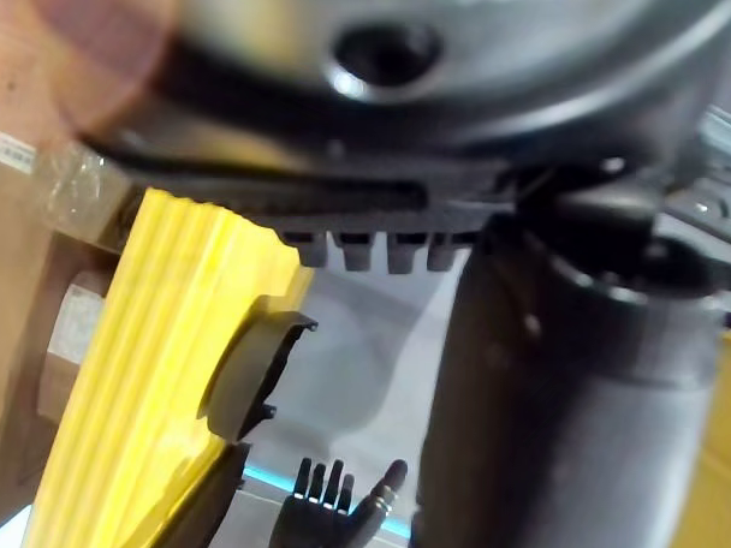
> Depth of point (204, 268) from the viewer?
roughly 24.4 cm
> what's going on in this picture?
a close-up from a robot's wrist shows blurry dark mechanical parts in front, with a black robotic hand, a ridged yellow object and some cardboard boxes beyond.
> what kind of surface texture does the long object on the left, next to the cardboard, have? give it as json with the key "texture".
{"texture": "ridged"}
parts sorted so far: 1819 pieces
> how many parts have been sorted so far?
1819 pieces have been sorted so far.
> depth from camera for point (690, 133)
roughly 4.9 cm
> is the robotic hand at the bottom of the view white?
no, it's black
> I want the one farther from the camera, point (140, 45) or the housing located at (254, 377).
the housing located at (254, 377)
